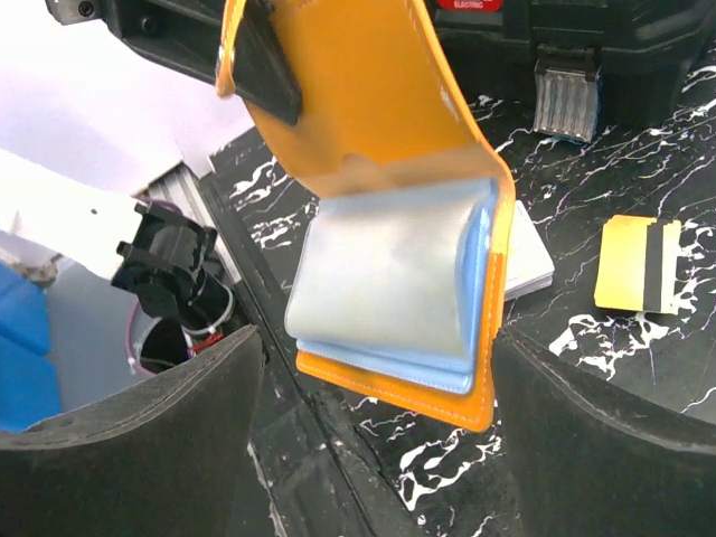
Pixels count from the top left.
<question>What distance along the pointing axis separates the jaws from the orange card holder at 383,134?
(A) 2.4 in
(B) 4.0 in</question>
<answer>(A) 2.4 in</answer>
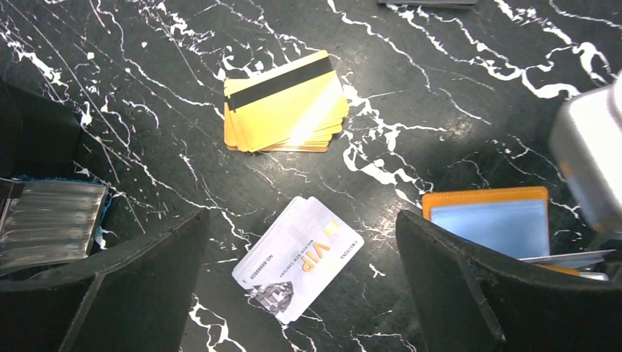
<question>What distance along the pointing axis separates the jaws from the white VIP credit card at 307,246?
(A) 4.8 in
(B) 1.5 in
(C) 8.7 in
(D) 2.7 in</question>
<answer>(B) 1.5 in</answer>
